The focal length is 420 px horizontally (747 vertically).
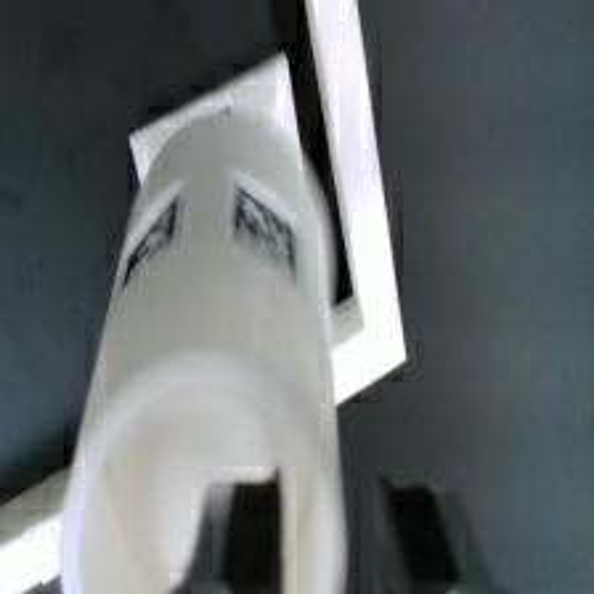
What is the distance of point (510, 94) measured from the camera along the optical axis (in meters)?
0.244

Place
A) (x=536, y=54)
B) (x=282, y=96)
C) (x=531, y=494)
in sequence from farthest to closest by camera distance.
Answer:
(x=531, y=494), (x=536, y=54), (x=282, y=96)

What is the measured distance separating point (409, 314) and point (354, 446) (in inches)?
2.45

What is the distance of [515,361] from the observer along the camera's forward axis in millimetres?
280

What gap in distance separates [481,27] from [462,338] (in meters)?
0.106

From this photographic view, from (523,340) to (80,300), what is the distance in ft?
0.903

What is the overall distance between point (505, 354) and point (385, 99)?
0.128 m

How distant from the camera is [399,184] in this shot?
24.7 cm

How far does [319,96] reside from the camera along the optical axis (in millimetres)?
230

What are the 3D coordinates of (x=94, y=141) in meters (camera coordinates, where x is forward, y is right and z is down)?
(0.224, -0.110, -0.045)

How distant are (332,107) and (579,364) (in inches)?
8.12

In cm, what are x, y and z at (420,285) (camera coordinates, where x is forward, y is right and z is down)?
(26.1, 7.4, -0.3)

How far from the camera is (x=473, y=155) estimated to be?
249mm

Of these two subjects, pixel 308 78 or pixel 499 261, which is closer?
pixel 308 78

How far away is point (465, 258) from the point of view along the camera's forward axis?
261mm

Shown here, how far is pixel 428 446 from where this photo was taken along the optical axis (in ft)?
0.937

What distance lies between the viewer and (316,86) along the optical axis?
0.229m

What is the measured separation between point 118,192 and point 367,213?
13.6cm

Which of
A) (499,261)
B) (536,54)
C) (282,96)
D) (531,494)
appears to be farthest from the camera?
(531,494)

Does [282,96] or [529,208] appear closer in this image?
[282,96]

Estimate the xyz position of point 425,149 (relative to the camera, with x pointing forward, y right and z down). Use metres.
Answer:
(0.245, 0.073, -0.047)

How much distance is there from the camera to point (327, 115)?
0.208 meters
